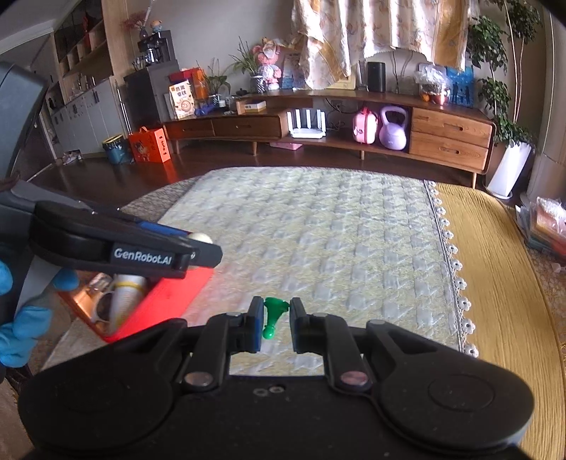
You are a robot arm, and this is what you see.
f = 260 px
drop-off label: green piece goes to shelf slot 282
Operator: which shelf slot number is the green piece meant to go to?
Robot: slot 282
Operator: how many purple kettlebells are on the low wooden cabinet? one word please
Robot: one
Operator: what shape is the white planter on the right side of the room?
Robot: it's tall and tapered, getting narrower toward the bottom.
Operator: Compute the norm of the vector from the red tin box located at (159, 301) to the spot at pixel (448, 181). Tell me briefly.
Robot: My estimate is 165.3 cm.
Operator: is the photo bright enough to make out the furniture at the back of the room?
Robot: yes, it's lit well enough to see the furniture clearly.
Operator: Can you tell how far the spot at pixel (74, 215) is from the camera? Tell me briefly.
Robot: Around 9.0 cm.
